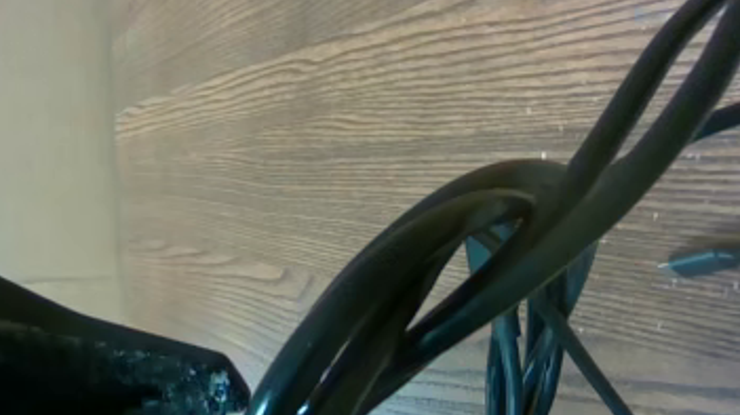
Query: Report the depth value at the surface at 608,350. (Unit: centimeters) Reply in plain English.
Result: It's about 30.8 centimeters away.
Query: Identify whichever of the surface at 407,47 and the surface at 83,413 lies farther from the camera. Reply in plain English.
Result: I think the surface at 407,47.
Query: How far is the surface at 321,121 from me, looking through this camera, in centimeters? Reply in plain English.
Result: Its depth is about 48.4 centimeters.
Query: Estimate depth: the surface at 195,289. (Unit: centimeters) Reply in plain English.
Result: It's 68.5 centimeters away.
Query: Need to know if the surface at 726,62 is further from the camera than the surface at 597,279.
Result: no
